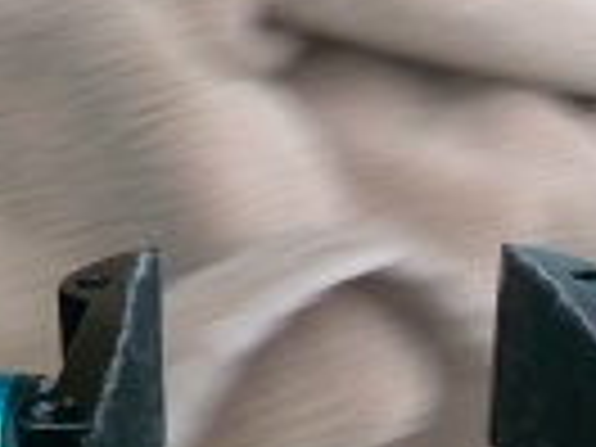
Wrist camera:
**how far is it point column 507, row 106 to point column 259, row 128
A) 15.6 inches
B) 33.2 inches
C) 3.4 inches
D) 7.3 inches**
C

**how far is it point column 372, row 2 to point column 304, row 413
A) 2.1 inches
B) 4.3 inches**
B

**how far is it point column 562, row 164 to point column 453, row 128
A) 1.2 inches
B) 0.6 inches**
A

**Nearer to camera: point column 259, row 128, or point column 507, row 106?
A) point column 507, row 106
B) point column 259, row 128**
B

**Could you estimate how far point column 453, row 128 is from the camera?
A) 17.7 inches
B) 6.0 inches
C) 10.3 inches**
C

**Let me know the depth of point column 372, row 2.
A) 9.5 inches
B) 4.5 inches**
A

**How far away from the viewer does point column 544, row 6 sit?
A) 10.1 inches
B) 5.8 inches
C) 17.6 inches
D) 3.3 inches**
A

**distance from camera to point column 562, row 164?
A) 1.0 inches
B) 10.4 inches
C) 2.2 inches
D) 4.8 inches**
B

